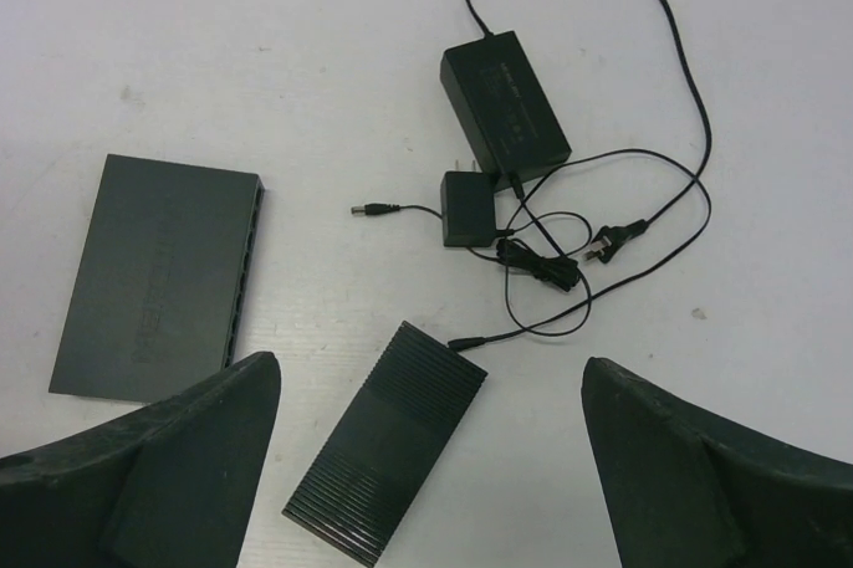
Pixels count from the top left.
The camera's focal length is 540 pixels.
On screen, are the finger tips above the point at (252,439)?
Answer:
yep
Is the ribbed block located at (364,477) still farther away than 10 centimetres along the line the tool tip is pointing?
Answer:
nope
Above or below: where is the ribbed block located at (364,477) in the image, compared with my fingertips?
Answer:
below
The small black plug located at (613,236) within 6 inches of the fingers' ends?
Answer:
nope
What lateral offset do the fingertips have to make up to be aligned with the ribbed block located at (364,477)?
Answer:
1.7 inches left
